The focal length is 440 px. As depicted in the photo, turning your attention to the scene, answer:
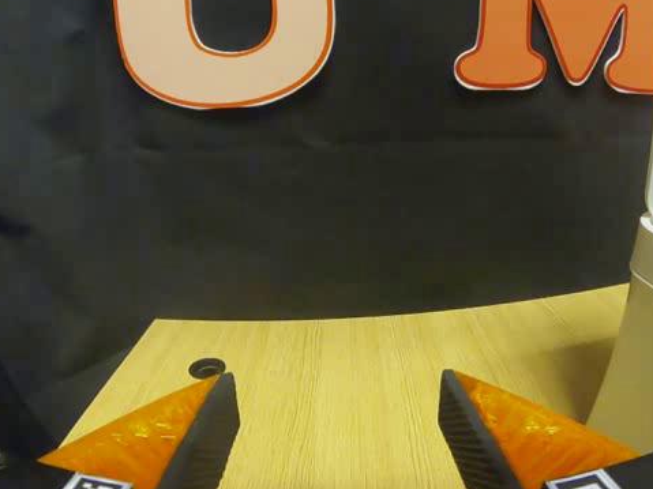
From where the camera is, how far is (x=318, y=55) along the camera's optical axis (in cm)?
44.3

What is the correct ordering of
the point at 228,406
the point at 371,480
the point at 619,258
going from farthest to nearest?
the point at 619,258
the point at 371,480
the point at 228,406

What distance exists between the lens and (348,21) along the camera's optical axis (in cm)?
42.2

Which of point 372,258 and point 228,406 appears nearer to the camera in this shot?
point 228,406

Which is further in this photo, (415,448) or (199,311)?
(199,311)

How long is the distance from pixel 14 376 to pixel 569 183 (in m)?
0.847

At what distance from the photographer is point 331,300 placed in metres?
0.657

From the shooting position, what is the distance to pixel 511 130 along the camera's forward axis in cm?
49.1

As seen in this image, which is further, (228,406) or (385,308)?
(385,308)

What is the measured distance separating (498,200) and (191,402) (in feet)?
1.687

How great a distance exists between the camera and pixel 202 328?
69.3cm

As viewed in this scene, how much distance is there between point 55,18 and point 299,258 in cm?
50.5

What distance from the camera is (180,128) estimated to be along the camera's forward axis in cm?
50.3

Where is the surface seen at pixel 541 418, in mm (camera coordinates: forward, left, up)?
(107, -61, -59)

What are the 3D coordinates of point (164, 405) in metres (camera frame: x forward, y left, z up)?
(0.122, 0.050, -0.059)

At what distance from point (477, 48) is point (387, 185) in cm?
22.4

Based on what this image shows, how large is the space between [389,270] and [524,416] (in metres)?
0.509

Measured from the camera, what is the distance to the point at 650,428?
10.21 inches

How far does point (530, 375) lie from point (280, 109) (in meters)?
0.516

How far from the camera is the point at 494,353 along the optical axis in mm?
591

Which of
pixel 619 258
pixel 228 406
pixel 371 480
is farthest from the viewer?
pixel 619 258

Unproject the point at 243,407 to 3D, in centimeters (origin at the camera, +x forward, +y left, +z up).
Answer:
(52.9, 10.7, -24.5)

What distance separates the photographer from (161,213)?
571 mm
